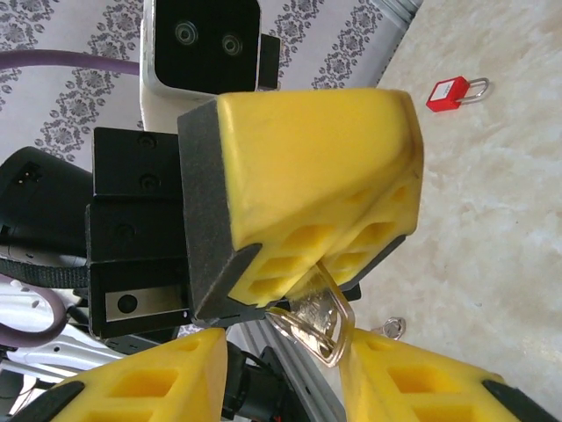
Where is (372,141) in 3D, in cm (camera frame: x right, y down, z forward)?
(1.7, -1.3, 6.3)

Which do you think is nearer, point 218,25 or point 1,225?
point 218,25

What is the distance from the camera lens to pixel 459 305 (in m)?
0.327

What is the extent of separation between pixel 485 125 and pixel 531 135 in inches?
2.59

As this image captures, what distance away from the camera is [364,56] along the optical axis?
78.4 cm

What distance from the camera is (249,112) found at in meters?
0.070

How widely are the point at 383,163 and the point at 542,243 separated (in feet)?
1.002

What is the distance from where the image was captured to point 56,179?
6.68 inches

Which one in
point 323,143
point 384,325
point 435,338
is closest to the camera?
point 323,143

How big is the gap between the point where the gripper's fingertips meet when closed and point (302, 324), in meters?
0.008

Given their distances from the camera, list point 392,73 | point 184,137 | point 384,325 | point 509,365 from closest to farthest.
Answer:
1. point 184,137
2. point 509,365
3. point 384,325
4. point 392,73

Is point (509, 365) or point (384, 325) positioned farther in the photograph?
point (384, 325)

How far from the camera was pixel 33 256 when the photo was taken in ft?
0.540

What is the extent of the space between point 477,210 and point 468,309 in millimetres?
107

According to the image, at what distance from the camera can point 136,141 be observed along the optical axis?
11.6 centimetres

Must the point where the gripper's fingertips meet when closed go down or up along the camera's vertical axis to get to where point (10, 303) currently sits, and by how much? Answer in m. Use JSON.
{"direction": "down", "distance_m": 0.033}

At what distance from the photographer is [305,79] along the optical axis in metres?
0.754

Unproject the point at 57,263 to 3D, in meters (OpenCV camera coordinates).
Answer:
(-0.110, 0.024, 0.168)

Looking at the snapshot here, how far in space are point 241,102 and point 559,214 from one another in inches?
12.85

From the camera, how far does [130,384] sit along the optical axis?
0.224 ft

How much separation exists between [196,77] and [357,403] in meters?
0.120

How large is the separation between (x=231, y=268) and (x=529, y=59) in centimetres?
47.6

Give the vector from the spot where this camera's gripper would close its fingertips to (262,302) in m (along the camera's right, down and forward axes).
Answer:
(-0.006, -0.010, 0.006)

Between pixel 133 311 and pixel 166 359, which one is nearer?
pixel 166 359

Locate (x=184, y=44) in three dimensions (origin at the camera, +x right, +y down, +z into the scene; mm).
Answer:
(-36, -63, 127)

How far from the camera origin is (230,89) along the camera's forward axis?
0.139 m

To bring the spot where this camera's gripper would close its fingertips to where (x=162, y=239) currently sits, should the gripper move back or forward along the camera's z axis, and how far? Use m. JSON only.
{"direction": "forward", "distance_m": 0.023}
